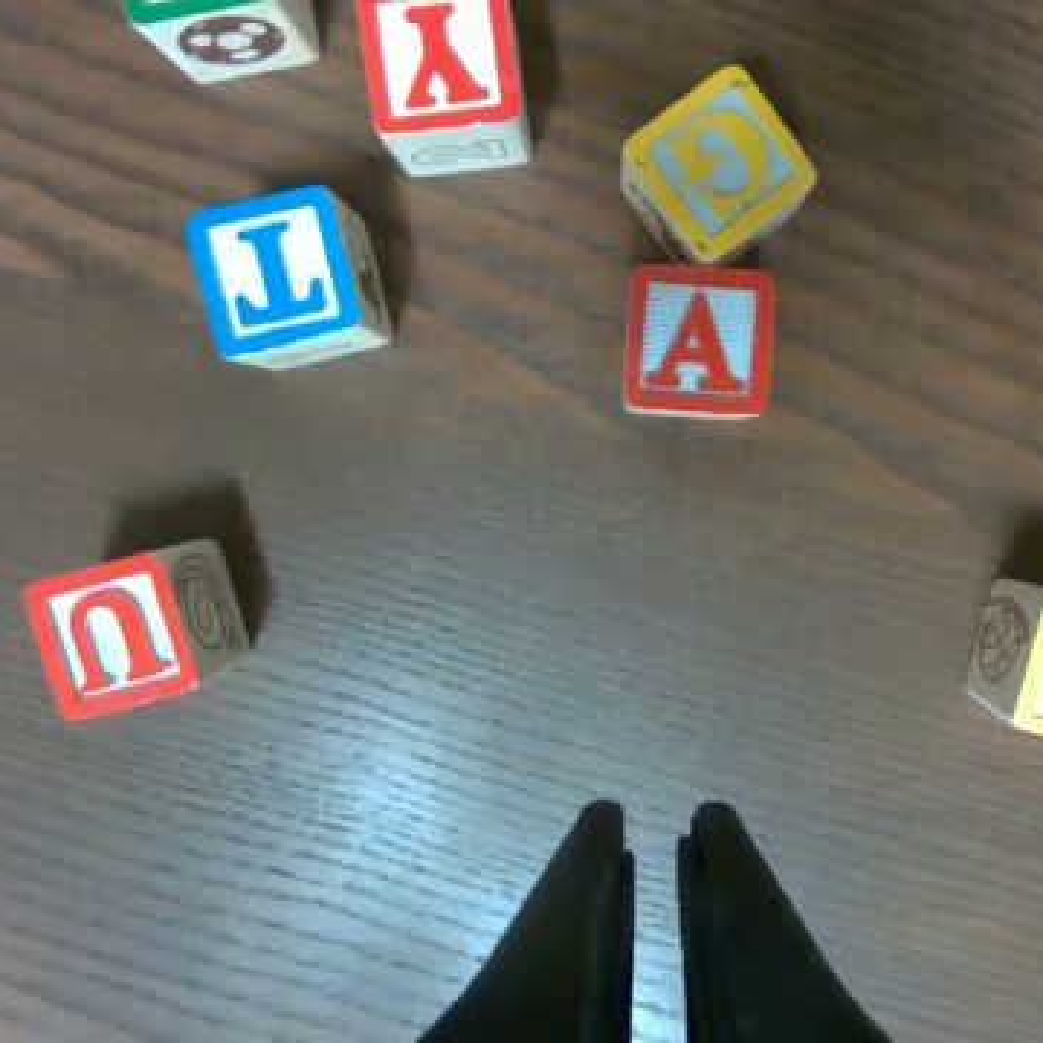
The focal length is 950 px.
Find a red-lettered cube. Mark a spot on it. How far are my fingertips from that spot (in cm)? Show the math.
Where the fingertips would meet: pixel (640, 855), depth ≈ 9.5 cm
Red-lettered cube: pixel (137, 621), depth ≈ 19.5 cm
Forward = object depth - fingertip depth = 19.5 - 9.5 = 10.0 cm
Right of the fingertips ≈ -10.6 cm
Down from the fingertips ≈ -1.3 cm
Total distance = √(forward² + right² + down²) = √(10.0² + (-10.6)² + (-1.3)²) = 14.6 cm
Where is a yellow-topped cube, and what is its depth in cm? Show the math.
Position in the image: (717, 163)
Edge pixels: (668, 112), (762, 237)
Apparent size = √((762 - 668)² + (237 - 112)²) = 156 px
Actual size ≈ 3.2 cm
Depth = focal length × actual size / apparent size = 950 × 3.2 / 156 = 19.5 cm
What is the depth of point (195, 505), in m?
0.22
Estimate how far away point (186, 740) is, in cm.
22.8
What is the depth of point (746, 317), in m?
0.20
